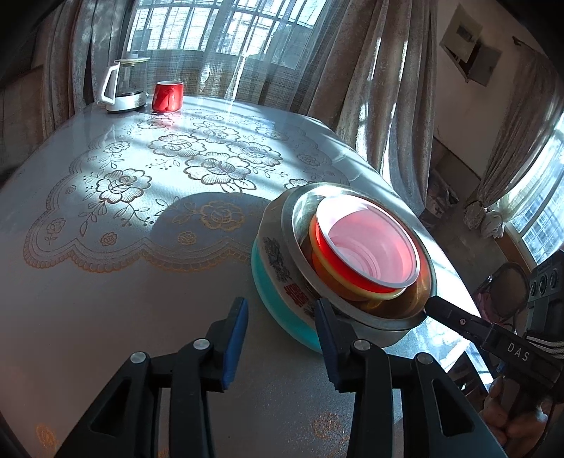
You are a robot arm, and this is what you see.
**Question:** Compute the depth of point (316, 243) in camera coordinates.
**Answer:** 6.9 inches

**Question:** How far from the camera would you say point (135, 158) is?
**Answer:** 11.3 inches

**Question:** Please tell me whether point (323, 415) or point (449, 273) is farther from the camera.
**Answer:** point (449, 273)

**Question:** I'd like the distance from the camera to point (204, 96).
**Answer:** 32.7 inches

